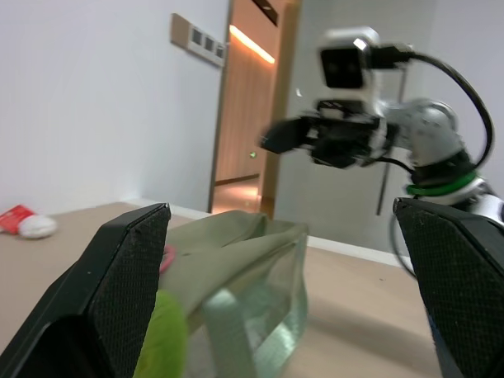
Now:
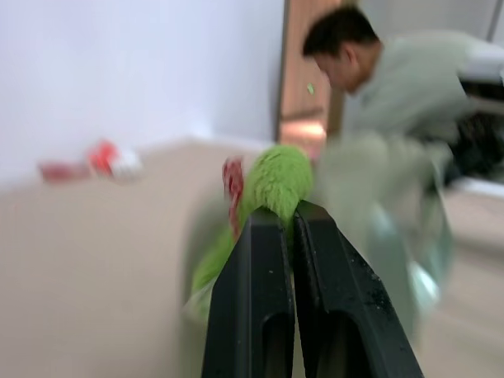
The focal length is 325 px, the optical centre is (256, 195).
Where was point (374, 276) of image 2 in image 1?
on the gripper
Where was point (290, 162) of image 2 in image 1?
moved
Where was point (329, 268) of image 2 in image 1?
on the gripper
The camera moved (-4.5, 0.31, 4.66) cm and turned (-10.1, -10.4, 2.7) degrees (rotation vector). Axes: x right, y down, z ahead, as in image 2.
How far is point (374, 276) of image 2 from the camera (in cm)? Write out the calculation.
Match in image 1: it moves with the camera, so can't triangulate
Depth ≈ 6.6 cm
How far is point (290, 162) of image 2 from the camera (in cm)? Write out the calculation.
Match in image 1: it moved, so can't triangulate
Depth ≈ 10.1 cm
